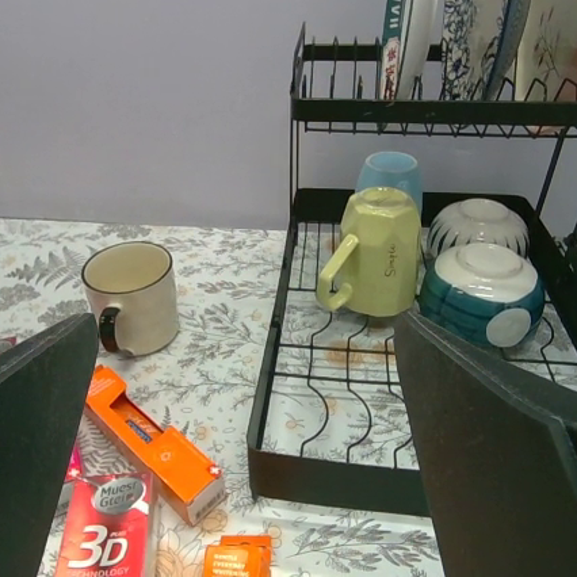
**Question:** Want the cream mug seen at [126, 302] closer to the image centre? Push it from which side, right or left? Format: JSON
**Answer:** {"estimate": "left"}

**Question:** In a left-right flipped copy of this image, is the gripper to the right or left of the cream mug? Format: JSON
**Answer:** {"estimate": "left"}

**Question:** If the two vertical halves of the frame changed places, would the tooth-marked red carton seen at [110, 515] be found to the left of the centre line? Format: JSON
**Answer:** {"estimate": "no"}

